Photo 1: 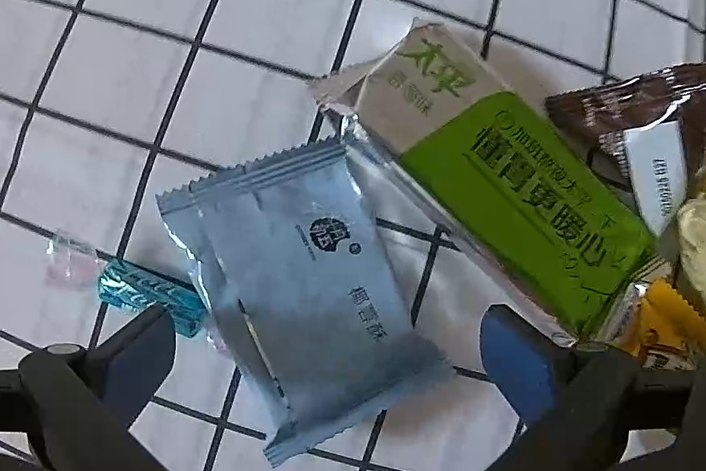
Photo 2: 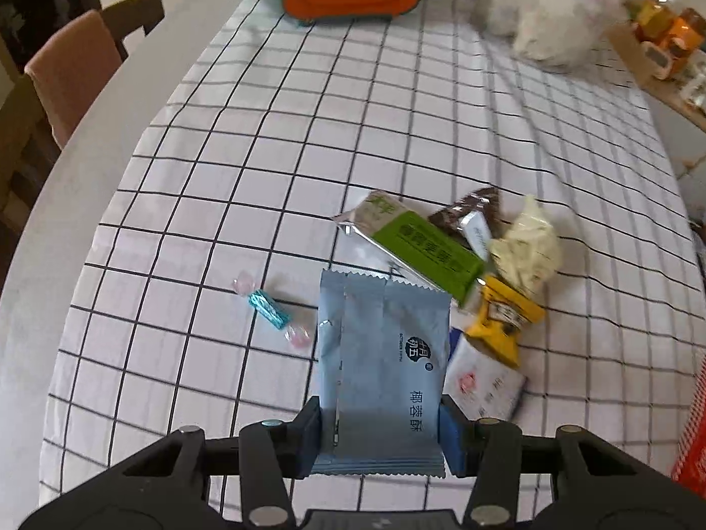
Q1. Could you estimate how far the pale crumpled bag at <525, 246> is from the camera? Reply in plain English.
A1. Roughly 26.3 cm.

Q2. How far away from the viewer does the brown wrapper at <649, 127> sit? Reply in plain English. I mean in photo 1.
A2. Maybe 16.7 cm.

